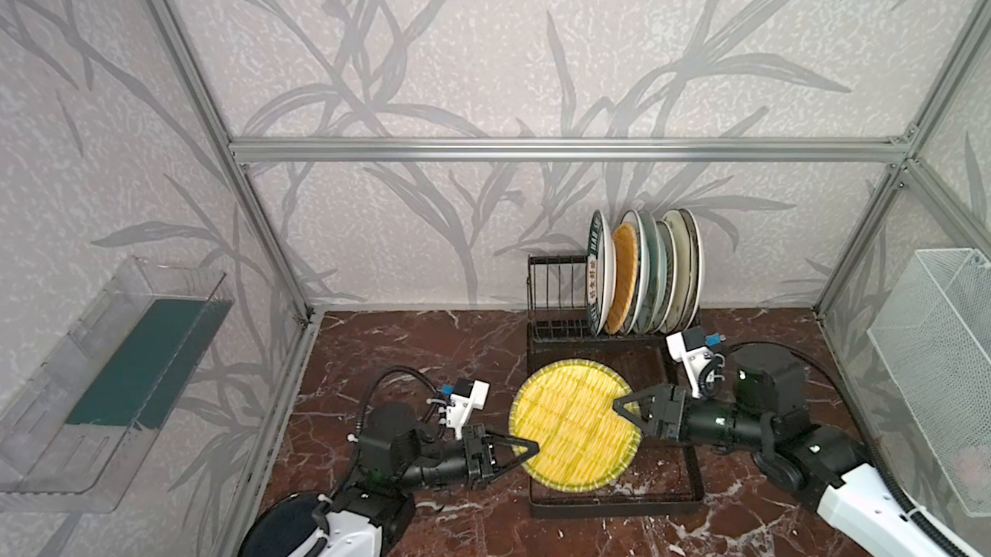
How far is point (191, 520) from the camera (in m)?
0.898
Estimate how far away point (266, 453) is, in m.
1.042
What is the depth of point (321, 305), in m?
1.286
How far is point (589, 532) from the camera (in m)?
0.916
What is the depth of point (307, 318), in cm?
126.5
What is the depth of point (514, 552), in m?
0.899
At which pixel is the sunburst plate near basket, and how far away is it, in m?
(675, 216), 0.848 m
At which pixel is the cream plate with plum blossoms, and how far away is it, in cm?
(689, 252), 79.2 cm
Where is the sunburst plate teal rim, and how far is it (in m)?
(690, 223), 0.812 m
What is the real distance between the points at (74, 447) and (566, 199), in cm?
85.2
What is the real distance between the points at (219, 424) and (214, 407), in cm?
3.2
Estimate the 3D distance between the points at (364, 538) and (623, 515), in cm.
49.3
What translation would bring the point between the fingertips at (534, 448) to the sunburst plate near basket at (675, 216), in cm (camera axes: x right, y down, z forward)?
21.7, -34.3, 10.5
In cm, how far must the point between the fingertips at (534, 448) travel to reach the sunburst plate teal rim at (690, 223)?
40.3
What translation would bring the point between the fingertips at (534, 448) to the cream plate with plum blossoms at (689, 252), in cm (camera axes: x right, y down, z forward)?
22.5, -27.6, 4.9
